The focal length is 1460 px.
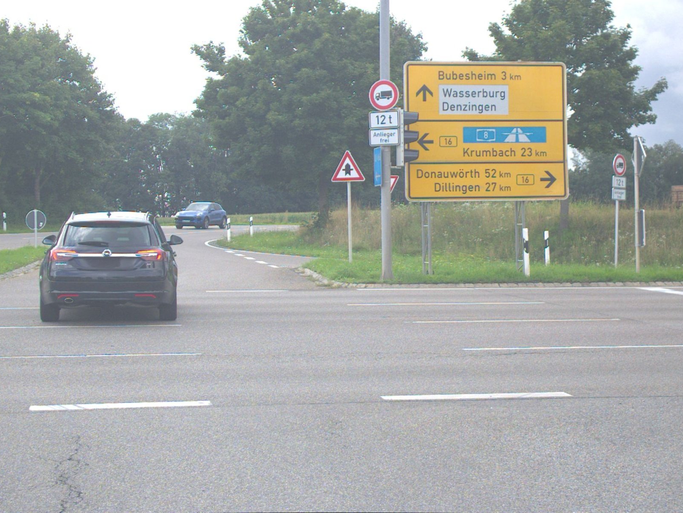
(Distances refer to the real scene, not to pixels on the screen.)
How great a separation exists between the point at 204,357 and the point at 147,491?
6.86 metres

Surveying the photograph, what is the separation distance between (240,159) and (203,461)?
170ft

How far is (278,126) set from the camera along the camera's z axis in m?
57.8

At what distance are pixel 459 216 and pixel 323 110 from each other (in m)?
9.11

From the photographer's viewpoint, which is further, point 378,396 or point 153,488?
point 378,396

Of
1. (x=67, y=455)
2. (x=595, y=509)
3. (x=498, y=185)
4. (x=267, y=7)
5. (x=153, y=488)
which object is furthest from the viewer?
(x=267, y=7)

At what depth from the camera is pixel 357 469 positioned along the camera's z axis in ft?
29.2

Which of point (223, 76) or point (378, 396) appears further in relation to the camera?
point (223, 76)

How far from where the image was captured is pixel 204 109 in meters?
60.3

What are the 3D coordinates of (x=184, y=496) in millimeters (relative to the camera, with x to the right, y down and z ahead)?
(-868, 1319, 8087)

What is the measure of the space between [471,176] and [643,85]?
58.9 ft

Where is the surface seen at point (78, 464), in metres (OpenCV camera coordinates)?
(-1.64, 1.29, 9.12)

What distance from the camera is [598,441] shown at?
1010cm

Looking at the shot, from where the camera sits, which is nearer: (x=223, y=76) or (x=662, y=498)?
(x=662, y=498)

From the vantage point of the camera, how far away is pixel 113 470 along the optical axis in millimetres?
8859

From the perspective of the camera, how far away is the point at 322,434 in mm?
10276

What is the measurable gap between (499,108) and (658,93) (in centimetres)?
1923

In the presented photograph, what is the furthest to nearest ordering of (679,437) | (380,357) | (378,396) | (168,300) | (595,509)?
(168,300) → (380,357) → (378,396) → (679,437) → (595,509)

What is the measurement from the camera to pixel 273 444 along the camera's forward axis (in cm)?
985

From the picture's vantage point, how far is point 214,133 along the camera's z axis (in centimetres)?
6229

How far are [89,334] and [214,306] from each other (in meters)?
4.01

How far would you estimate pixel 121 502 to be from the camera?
7.96 metres

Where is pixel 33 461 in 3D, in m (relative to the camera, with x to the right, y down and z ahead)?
(-1.94, 1.27, 9.17)
